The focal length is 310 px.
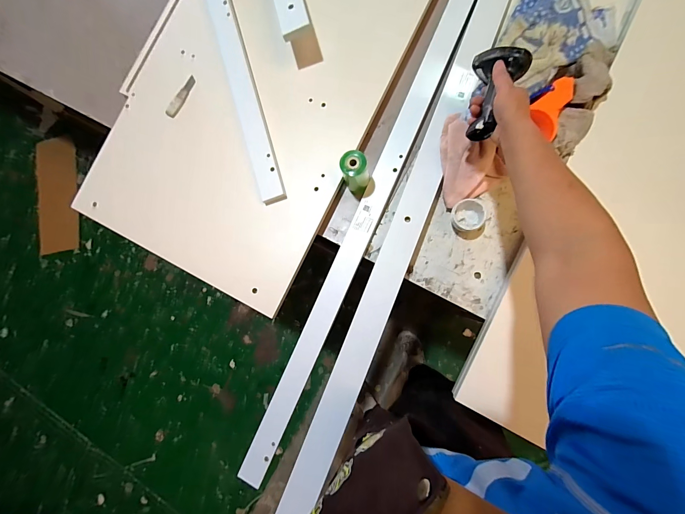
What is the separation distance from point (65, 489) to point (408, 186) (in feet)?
6.05

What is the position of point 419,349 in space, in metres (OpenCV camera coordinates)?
(0.295, 0.353, 1.171)

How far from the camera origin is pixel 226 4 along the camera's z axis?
65.4 cm

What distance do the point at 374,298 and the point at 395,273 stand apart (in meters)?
0.06

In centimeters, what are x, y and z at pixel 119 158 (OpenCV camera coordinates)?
(-50.7, -22.4, 69.7)

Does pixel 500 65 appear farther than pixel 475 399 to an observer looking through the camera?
No

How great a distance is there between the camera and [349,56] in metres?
0.63

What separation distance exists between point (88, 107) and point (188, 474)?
1.36 metres

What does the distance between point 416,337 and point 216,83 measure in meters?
1.04

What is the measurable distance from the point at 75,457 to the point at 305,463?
4.698ft

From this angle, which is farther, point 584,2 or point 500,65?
point 584,2

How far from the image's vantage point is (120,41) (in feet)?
2.31

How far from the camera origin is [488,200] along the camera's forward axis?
22.90 inches

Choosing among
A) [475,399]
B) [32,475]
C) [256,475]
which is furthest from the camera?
[32,475]

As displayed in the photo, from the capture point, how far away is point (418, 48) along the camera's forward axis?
2.074 feet

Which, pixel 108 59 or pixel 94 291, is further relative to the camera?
pixel 94 291

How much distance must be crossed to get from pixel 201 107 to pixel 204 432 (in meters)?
1.25

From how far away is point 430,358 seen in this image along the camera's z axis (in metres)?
1.19

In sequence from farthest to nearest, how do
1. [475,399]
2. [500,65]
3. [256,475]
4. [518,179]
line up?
[256,475]
[475,399]
[500,65]
[518,179]

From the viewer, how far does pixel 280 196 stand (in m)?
0.61

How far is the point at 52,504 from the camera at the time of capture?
1.28 metres

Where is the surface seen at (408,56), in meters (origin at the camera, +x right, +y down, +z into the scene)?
(0.138, -0.416, 0.637)

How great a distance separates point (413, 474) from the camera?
230 mm
